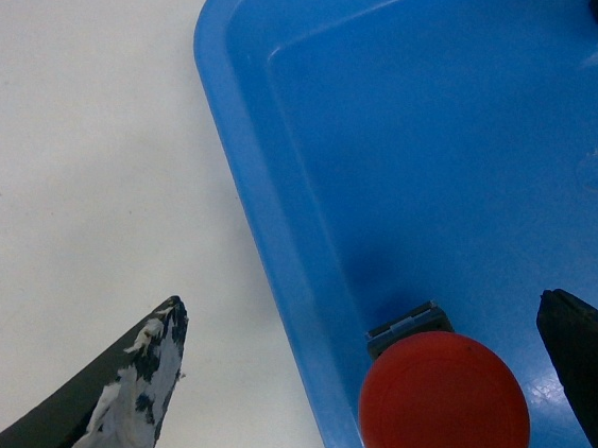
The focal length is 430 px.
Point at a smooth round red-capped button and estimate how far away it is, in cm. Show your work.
Position in the image: (440, 396)
Edge pixels: (361, 394), (523, 394)
Span in pixels = 523 − 361 = 162 px
Physical span ≈ 3.5 cm
Depth = focal length × physical span / span in pixels = 430 × 3.5 / 162 = 9.3 cm
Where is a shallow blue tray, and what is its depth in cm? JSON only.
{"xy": [438, 133], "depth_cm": 19.0}
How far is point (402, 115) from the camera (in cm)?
19.3
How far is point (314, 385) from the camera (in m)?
0.150
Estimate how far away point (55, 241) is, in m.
0.204
